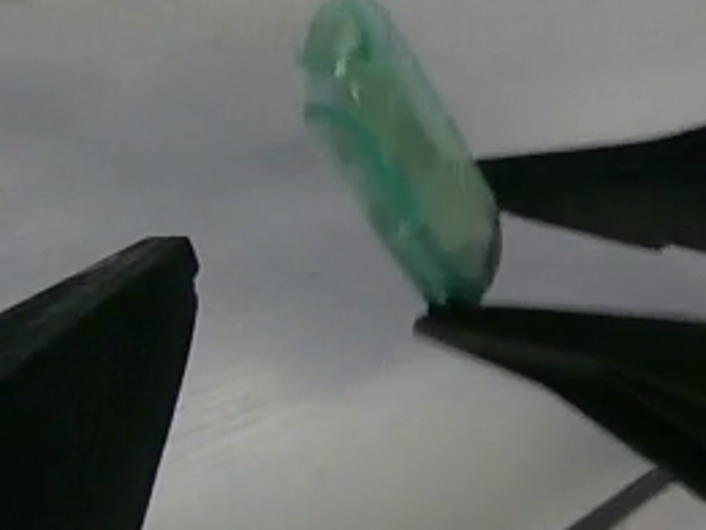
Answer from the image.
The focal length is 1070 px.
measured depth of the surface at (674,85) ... 0.479 meters.
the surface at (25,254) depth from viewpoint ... 0.295 meters.
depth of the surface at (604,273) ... 0.456 meters.
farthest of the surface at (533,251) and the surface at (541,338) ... The surface at (533,251).
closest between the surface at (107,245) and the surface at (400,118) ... The surface at (400,118).
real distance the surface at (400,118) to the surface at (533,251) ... 0.260 meters.
